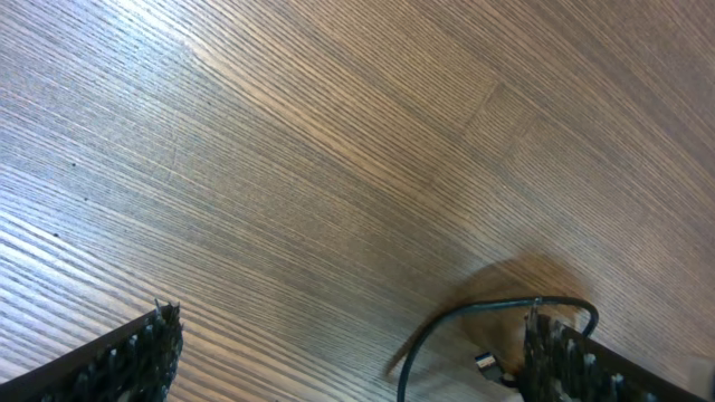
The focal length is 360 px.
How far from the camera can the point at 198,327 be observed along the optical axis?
22.8 cm

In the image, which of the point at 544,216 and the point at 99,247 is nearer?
the point at 99,247

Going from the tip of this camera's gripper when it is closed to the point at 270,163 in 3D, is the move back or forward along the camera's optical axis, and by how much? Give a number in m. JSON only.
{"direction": "forward", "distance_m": 0.120}

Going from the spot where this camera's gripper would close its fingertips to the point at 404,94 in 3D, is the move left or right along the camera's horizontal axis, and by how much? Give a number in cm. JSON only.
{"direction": "right", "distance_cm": 3.0}

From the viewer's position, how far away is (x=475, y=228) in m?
0.25

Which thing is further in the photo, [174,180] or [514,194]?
[514,194]

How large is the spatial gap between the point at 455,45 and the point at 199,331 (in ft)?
0.79

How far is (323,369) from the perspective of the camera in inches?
9.95

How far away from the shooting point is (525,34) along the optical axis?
9.06 inches

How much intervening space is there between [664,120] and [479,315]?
0.20 m

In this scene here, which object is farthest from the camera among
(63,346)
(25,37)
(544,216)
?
(544,216)

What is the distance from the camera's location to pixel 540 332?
0.09 meters

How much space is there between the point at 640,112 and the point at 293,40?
0.820ft

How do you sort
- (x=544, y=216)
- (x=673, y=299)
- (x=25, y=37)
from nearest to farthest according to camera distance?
(x=25, y=37) < (x=544, y=216) < (x=673, y=299)

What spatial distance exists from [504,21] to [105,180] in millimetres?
254

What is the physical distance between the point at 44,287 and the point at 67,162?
2.94 inches

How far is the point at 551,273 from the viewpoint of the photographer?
0.903 feet

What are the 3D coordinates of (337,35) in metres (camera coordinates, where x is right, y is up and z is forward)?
(-0.012, 0.096, 0.208)

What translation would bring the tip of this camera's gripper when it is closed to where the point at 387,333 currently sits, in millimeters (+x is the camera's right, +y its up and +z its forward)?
(21, -59, 162)

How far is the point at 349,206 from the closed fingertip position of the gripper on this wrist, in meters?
0.14

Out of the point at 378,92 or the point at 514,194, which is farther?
the point at 514,194

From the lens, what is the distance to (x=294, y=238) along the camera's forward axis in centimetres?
22.8

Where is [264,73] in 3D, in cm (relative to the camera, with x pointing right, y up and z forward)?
(-5.3, 7.3, 20.4)

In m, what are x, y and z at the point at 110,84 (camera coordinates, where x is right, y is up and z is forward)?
(-0.131, 0.062, 0.190)

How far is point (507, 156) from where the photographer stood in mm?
246

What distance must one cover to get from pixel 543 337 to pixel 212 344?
0.685 feet

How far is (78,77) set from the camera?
0.19 m
